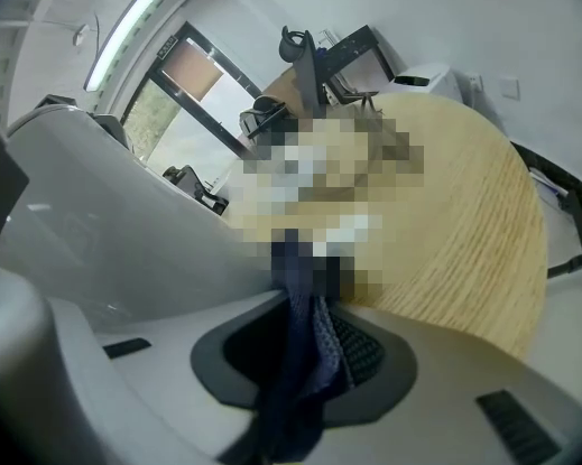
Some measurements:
Pixel (308,56) appears at a camera distance of 55 centimeters.
The distance between the camera and pixel (409,222) comes out to 10 centimeters.
In this image, the depth of pixel (241,141) is roughly 243 centimeters.
In the depth comparison of pixel (437,263) and pixel (162,168), the closer one is pixel (437,263).
